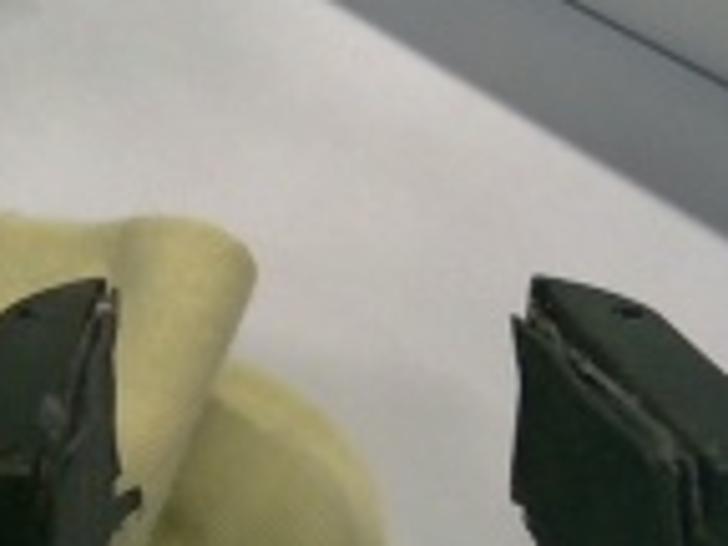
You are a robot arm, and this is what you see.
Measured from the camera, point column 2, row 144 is 20.2 centimeters away.
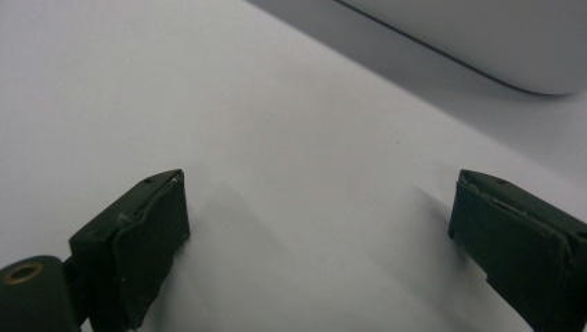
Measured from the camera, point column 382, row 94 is 12.7 centimeters away.
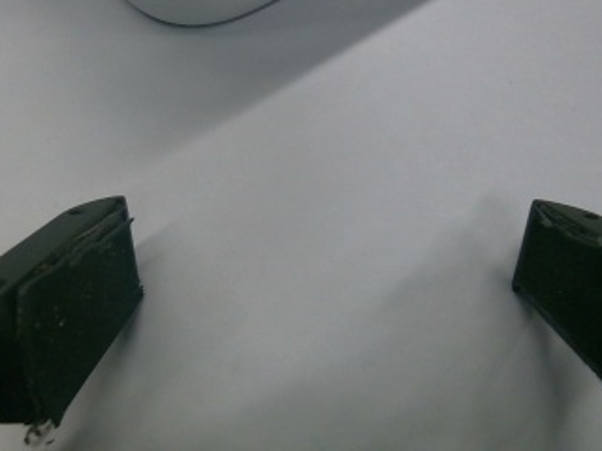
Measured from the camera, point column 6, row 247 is 9.9 centimeters away.
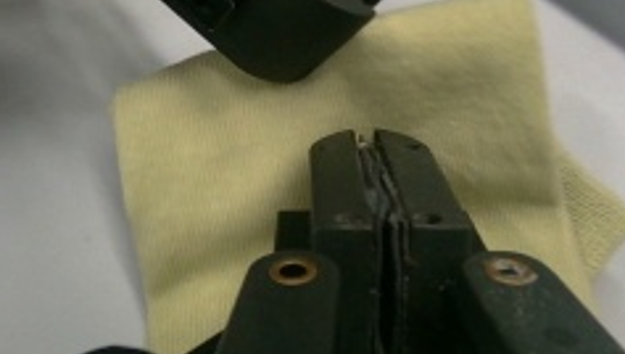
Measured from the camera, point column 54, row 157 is 14.6 centimeters away.
